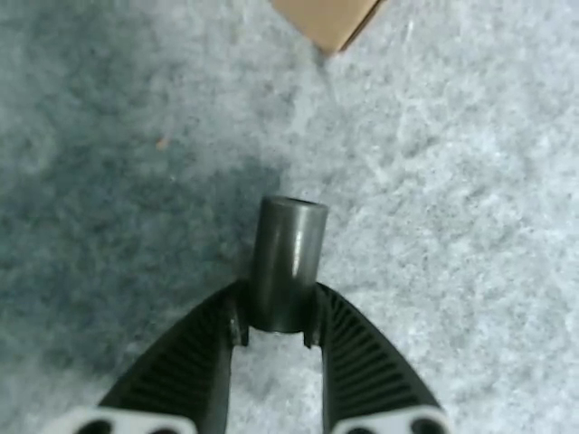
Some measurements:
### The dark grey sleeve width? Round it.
I'd estimate 0.02 m.

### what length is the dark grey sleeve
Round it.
My estimate is 0.04 m.

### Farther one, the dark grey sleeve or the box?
I'd go with the box.

